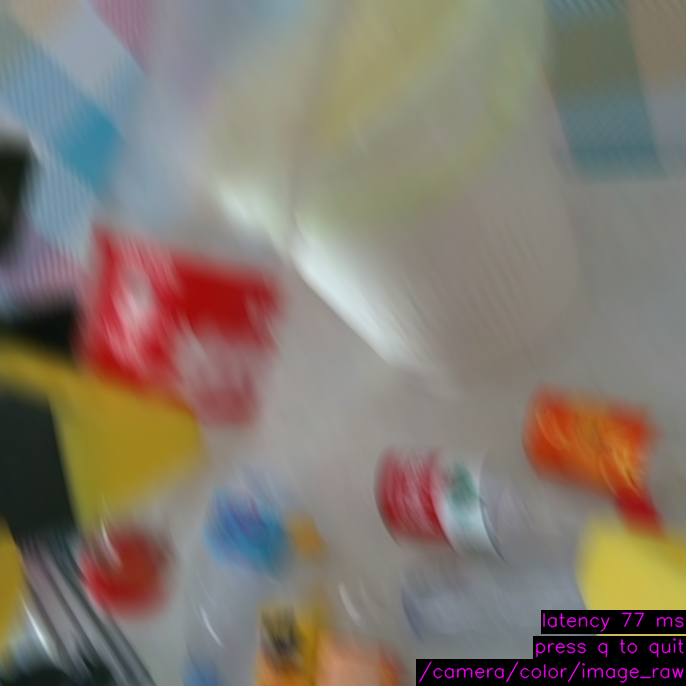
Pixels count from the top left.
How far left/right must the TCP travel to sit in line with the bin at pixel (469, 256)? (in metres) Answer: Right: 0.128 m
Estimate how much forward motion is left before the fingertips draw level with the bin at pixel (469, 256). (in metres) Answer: About 0.331 m
